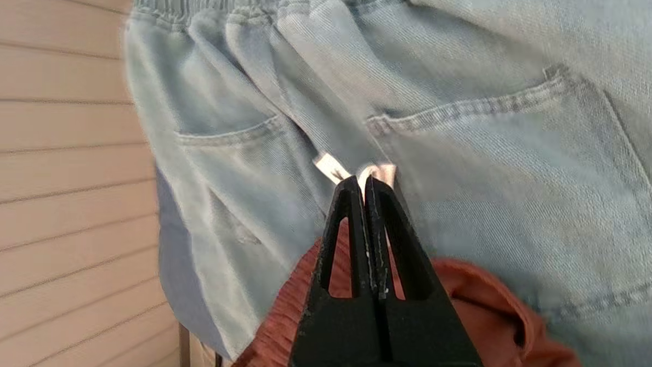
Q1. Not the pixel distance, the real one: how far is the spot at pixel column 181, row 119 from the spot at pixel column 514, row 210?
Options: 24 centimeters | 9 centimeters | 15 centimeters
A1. 24 centimeters

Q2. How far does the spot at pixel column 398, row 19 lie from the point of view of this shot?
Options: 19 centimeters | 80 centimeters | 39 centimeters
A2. 19 centimeters

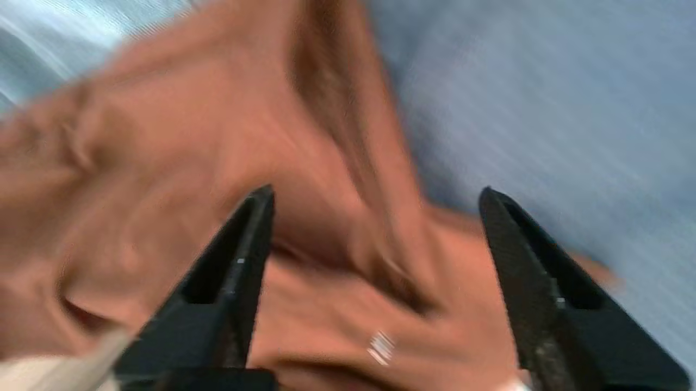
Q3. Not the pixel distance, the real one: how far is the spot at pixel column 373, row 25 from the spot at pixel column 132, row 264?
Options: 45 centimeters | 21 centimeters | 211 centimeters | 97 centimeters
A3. 21 centimeters

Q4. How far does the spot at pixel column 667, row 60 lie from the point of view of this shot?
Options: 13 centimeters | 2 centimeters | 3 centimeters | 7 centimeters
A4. 13 centimeters

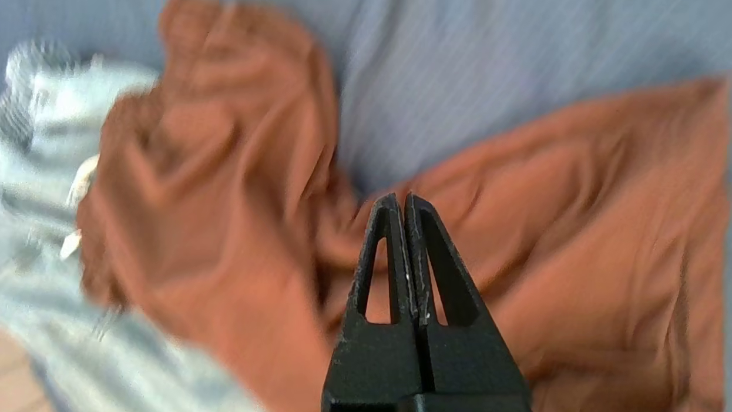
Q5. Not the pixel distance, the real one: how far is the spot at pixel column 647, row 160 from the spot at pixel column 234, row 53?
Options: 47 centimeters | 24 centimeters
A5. 24 centimeters

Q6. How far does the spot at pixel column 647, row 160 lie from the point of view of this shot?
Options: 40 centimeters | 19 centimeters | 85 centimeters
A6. 19 centimeters

